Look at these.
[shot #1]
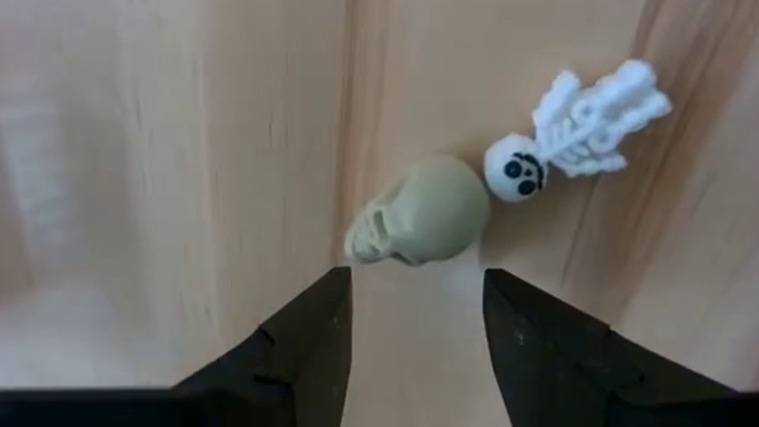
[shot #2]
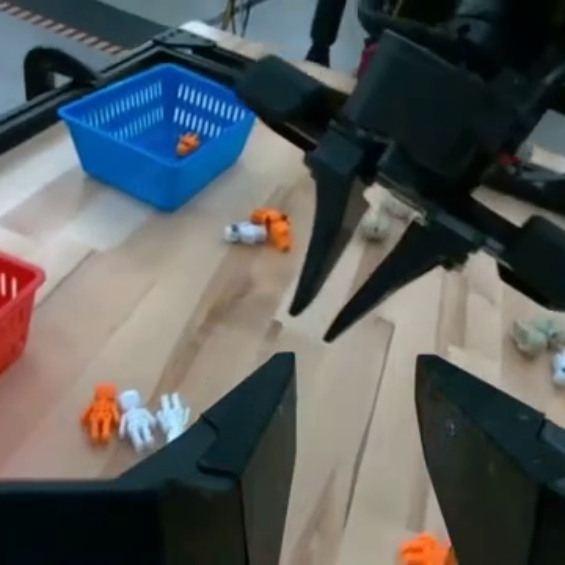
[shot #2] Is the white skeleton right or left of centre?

left

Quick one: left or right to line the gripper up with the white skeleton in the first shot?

right

